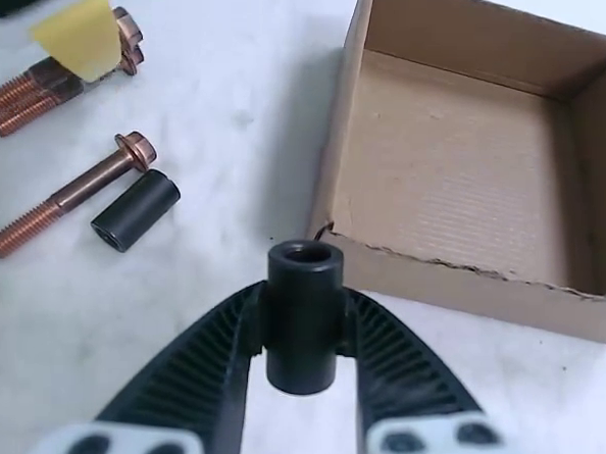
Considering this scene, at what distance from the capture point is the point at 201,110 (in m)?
0.243

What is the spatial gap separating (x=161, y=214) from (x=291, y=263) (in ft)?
0.337

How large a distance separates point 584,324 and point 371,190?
0.113 metres

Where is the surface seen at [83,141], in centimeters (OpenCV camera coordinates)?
(-10.5, -4.1, 22.5)

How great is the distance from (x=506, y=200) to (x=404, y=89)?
0.088m

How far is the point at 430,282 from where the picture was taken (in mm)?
185

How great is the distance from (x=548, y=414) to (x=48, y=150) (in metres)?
0.253

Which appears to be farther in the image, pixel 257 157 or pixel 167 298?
pixel 257 157

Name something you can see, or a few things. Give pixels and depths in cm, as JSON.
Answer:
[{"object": "cardboard box", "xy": [475, 289], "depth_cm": 18.4}, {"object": "black sleeve", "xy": [304, 330], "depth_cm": 12.1}]

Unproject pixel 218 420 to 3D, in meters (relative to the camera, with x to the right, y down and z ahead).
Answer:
(-0.015, 0.035, 0.084)

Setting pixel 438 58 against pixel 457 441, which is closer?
pixel 457 441

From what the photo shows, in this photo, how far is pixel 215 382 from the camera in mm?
93

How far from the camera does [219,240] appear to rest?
210mm

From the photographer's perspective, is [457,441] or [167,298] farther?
[167,298]

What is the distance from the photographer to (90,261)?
197mm

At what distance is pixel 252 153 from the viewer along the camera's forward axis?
0.235 meters

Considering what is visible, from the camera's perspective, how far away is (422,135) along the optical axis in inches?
10.14

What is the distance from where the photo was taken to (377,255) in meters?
0.170
